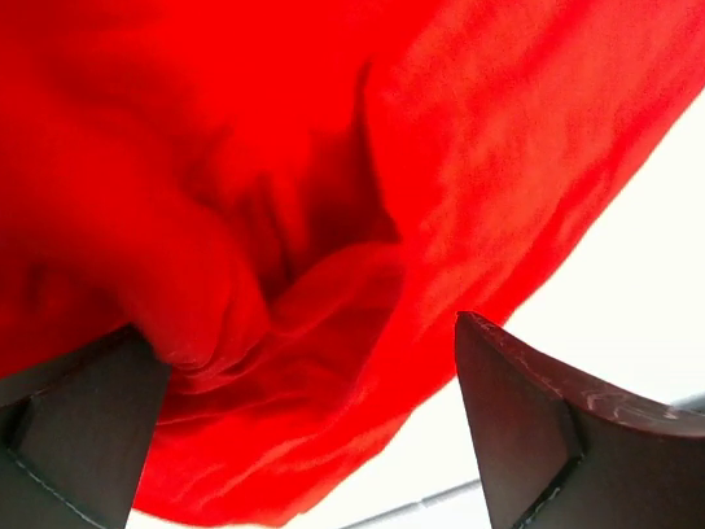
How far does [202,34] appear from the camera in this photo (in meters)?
0.103

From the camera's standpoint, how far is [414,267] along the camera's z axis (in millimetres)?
159

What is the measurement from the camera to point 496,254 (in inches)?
6.95

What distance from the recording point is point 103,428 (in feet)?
0.343

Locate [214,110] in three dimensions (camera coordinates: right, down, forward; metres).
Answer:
(-0.031, -0.035, 0.113)

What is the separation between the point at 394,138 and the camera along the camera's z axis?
0.434ft

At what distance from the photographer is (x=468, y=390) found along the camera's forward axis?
13.5 cm

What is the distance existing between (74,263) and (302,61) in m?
0.068

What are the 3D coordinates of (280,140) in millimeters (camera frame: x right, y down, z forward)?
(-18, -31, 125)

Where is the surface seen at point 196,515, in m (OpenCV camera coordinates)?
(-0.060, 0.096, 0.190)

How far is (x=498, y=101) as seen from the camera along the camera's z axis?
14.1cm

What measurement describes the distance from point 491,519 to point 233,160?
10.3cm

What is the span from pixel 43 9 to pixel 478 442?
0.426ft

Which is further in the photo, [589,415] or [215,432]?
[215,432]

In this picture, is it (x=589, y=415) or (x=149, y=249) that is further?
(x=149, y=249)

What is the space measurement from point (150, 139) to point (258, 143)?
0.083ft

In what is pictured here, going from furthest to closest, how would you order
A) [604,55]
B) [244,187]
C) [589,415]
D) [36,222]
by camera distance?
[604,55] → [244,187] → [36,222] → [589,415]

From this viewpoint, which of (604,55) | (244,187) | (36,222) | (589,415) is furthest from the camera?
(604,55)

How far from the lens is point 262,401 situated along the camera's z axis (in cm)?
16.8

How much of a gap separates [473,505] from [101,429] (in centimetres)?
32.6

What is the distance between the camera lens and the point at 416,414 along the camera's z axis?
24.4cm

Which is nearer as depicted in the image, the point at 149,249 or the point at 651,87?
the point at 149,249

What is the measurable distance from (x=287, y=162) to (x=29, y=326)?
0.075m
